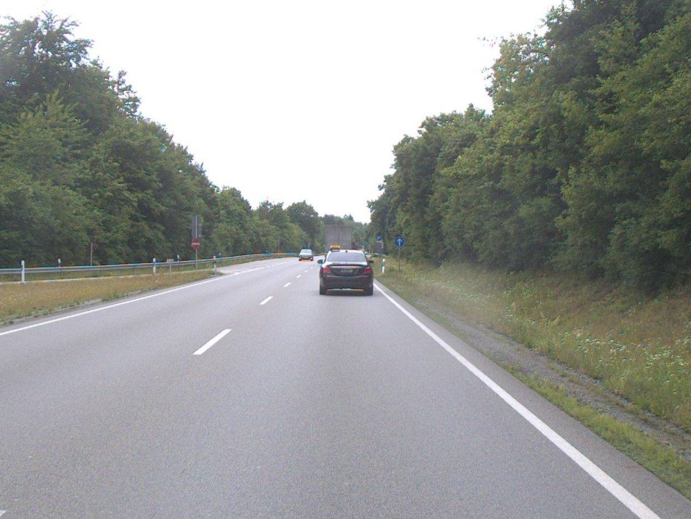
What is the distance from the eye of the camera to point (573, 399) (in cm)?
951

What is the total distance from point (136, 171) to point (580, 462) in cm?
6915

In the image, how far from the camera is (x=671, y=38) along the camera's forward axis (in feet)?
59.4

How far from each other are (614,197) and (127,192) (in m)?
57.8

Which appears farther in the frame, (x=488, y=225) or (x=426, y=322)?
(x=488, y=225)

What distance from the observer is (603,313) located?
21.3 m

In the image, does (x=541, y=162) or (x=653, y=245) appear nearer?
(x=653, y=245)

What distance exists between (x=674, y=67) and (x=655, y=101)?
2941 millimetres

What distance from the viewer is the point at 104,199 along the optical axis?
225 feet

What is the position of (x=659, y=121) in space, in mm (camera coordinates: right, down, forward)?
(6524, -2742, 18836)

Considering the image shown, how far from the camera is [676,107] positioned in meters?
16.9

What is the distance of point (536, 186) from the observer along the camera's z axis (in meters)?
30.2

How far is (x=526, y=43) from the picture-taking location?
87.1 ft

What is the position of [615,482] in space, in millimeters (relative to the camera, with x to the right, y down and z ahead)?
(1816, 1430, 6133)

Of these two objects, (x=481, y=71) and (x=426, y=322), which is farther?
(x=481, y=71)

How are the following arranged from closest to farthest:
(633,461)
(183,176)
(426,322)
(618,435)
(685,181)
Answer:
(633,461) < (618,435) < (685,181) < (426,322) < (183,176)

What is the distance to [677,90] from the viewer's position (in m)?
16.6

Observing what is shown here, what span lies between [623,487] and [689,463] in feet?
3.21

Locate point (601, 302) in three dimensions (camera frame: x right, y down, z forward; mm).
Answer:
(6367, 1023, 22631)

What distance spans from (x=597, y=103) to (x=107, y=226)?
51.5 metres

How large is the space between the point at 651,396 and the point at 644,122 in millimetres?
12393

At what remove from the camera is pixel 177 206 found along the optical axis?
77.5 m

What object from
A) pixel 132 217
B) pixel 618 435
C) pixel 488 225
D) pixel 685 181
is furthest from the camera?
pixel 132 217
